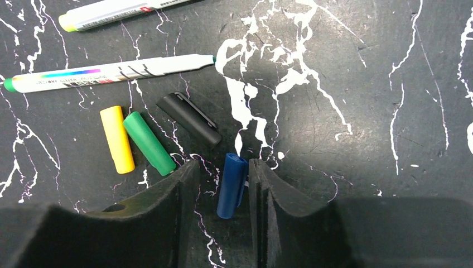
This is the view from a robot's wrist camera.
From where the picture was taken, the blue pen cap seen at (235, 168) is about 14.5 centimetres away.
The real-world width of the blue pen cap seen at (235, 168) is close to 1.5 centimetres.
